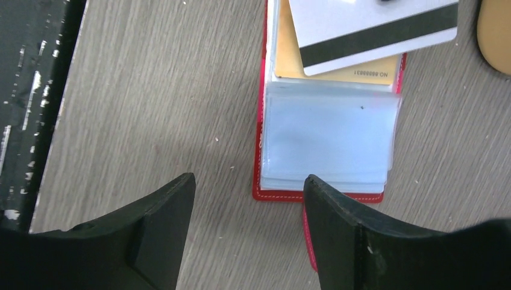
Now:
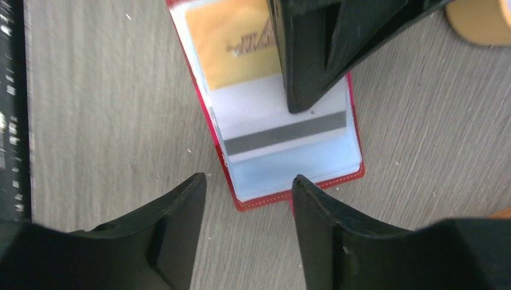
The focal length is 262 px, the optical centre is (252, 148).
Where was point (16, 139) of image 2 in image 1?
[45, 102]
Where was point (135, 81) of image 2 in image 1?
[178, 62]
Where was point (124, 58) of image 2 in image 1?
[172, 40]
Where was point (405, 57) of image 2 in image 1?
[430, 78]
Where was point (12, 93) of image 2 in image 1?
[55, 56]
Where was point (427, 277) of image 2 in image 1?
on the gripper
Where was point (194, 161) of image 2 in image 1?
[219, 151]
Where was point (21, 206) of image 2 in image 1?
[31, 175]
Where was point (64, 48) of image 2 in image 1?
[117, 21]
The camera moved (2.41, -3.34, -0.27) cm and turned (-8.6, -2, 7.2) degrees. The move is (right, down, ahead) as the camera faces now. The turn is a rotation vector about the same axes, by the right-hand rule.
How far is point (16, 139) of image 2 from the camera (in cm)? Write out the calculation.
Same point in image 1: (45, 102)
Lens distortion: small
With the camera's turn undone = (45, 102) rotated by (8.6, 2, -7.2) degrees = (47, 88)
Parallax in y = 88 - 139 = -51 px
Pixels from centre = 88 - 148 = -60 px
Depth = (focal length * move down - pixels from centre * move ahead) / parallax = (262 * (-3.34) - (-60) * (-0.27)) / (-51) = (-875.08 - 16.2) / (-51) = -891.28 / (-51) = 17.5 cm
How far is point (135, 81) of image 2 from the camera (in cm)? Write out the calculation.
Same point in image 1: (178, 62)
Lens distortion: small
With the camera's turn undone = (178, 62) rotated by (8.6, 2, -7.2) degrees = (170, 27)
Parallax in y = 27 - 81 = -54 px
Pixels from centre = 27 - 148 = -121 px
Depth = (focal length * move down - pixels from centre * move ahead) / parallax = (262 * (-3.34) - (-121) * (-0.27)) / (-54) = (-875.08 - 32.67) / (-54) = -907.75 / (-54) = 16.8 cm
